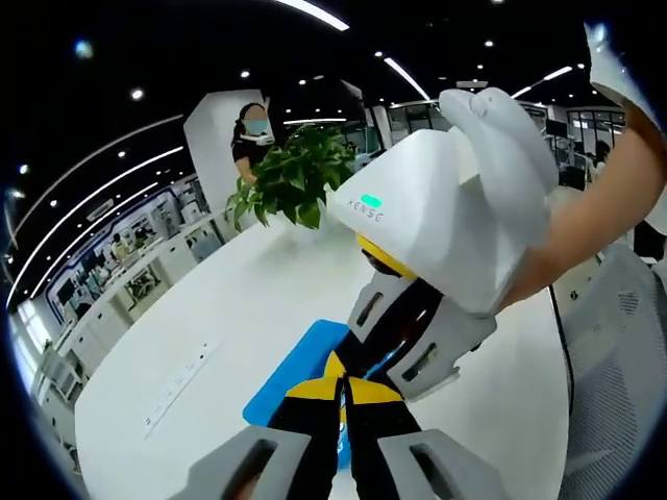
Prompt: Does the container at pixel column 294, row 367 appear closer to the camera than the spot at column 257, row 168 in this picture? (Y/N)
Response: Y

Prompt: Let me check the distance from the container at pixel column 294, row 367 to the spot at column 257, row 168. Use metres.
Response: approx. 0.506 m

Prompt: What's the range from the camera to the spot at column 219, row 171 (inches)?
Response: approx. 96.1 in

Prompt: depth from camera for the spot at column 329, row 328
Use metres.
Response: approx. 0.291 m

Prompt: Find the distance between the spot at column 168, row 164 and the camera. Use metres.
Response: approx. 3.192 m

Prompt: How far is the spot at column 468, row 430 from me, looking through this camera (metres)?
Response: approx. 0.157 m

